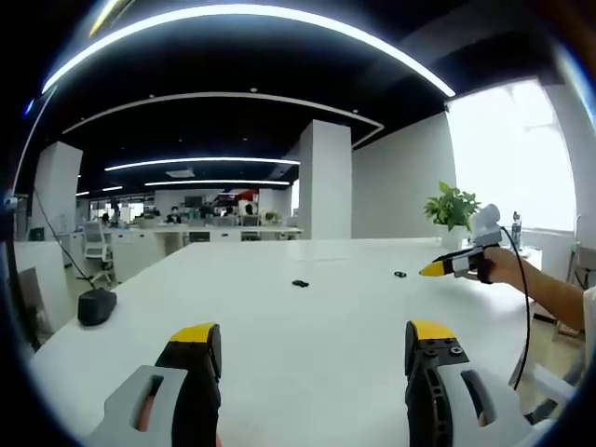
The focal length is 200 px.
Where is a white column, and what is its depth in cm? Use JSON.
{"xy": [326, 142], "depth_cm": 302.8}
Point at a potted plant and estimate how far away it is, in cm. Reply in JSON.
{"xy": [450, 209], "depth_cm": 86.2}
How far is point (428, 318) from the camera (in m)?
0.22
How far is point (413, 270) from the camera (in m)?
0.47
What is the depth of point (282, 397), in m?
0.11
